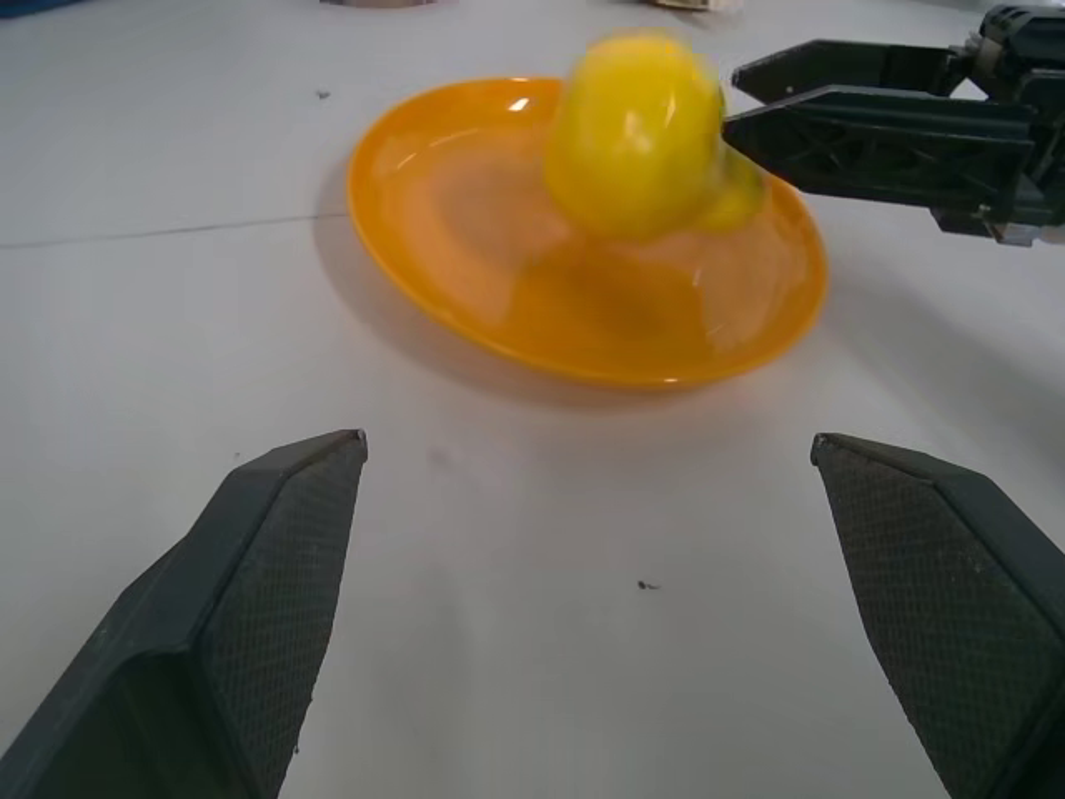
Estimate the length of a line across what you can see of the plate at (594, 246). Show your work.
Real span ≈ 18.7 cm
Edges: (362, 141), (797, 338)
Apparent span = √((797 − 362)² + (338 − 141)²) = 478 px
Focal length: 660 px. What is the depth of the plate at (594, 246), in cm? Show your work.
Depth = focal length × real span ÷ apparent span = 660 × 18.7 ÷ 478 = 25.8 cm
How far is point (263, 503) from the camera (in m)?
0.071
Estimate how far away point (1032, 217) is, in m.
0.177
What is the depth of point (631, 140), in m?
0.196
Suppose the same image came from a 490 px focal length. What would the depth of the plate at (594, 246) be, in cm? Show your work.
Depth = focal length × real span ÷ apparent span = 490 × 18.7 ÷ 478 = 19.2 cm
